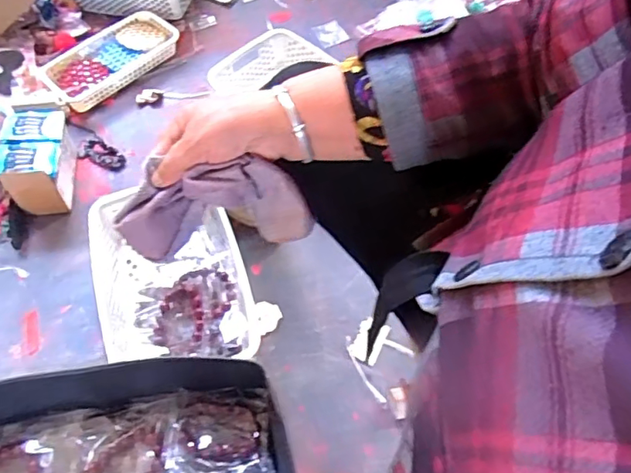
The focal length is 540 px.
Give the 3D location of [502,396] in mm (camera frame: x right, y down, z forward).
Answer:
(76, 65, 247)

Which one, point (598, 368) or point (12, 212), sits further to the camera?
point (12, 212)

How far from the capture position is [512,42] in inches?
14.50

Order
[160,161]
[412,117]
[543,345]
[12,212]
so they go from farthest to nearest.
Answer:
[12,212] > [160,161] > [412,117] > [543,345]

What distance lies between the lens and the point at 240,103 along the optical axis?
39.4 centimetres

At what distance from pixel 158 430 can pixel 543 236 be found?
0.539 meters

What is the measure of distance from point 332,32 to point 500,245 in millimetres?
958

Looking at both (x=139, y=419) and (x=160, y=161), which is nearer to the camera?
(x=160, y=161)

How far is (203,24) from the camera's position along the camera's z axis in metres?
1.121

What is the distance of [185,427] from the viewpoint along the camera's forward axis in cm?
64.2

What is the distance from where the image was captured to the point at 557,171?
0.259 m

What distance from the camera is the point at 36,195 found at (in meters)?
0.826

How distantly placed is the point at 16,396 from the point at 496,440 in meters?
0.555

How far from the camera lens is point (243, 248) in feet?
2.807

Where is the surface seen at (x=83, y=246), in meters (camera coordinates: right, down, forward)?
(-0.387, 0.015, 0.864)

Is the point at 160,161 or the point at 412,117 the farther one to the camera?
the point at 160,161

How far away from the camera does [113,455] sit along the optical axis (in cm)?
63.5

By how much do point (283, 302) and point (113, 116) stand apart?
0.486 metres

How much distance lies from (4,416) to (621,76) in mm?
697

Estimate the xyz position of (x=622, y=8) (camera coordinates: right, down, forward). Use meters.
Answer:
(0.153, -0.117, 0.280)

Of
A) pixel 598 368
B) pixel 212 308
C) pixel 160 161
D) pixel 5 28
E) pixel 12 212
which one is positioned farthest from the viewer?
pixel 5 28

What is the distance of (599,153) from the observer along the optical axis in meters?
0.237

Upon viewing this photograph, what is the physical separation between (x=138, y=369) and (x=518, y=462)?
0.457m
